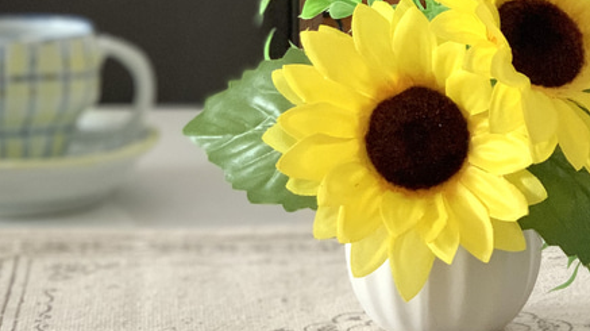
The distance from the camera to the ribbed white pot is 69.1 cm.
A straight line from the large green leaf at [245, 134] to the artificial flower arrangement at [457, 89] would be 9.3 cm long.
From the yellow sunflower at [403, 146] to the ribbed white pot at [454, 296] it is 7.2 cm.
The photo places the large green leaf at [245, 134] at a depth of 69.8 cm.
The yellow sunflower at [403, 146] appears at a camera distance of 65.7 cm.
By my estimate, the surface at [439, 192] is 66.1 cm from the camera.
The scene depth at the surface at [435, 212] is 65.7 cm.
